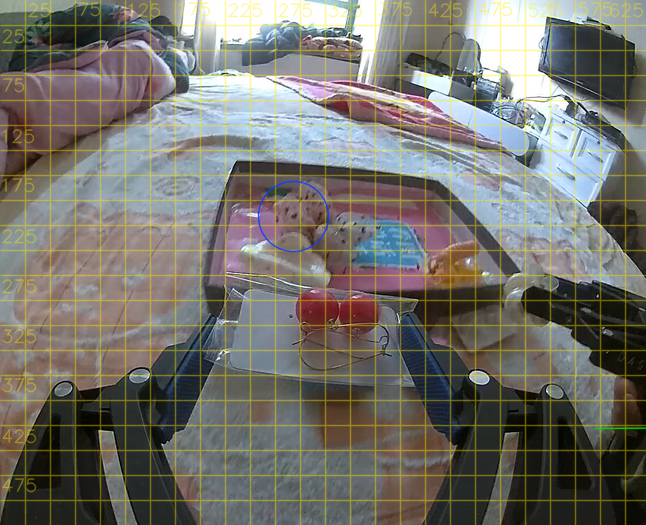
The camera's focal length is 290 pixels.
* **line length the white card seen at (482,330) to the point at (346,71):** 294cm
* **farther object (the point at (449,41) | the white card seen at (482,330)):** the point at (449,41)
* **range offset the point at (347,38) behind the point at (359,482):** 215cm
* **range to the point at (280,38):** 206cm
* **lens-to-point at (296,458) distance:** 13cm
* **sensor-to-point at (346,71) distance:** 243cm
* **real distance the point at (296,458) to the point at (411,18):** 341cm
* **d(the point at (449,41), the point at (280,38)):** 178cm
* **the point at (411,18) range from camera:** 210cm
